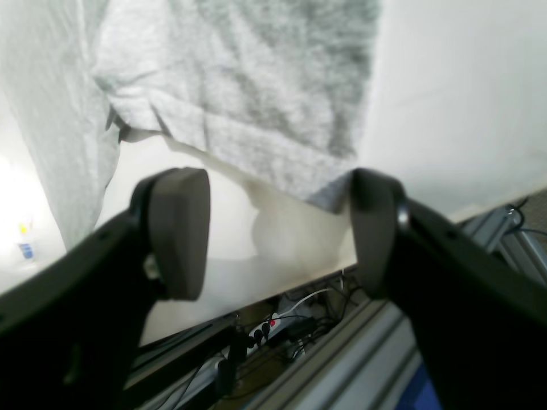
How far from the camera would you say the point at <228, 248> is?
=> About 0.200m
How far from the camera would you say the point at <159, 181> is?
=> About 0.088m
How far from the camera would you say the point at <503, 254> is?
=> About 0.721m
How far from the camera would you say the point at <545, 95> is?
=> About 0.084m
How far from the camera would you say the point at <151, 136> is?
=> About 0.244m
